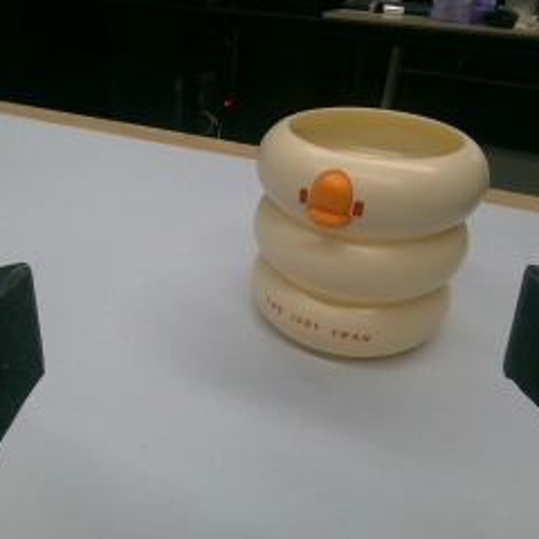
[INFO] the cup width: 9.6 cm.
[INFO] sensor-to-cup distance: 19.1 cm.
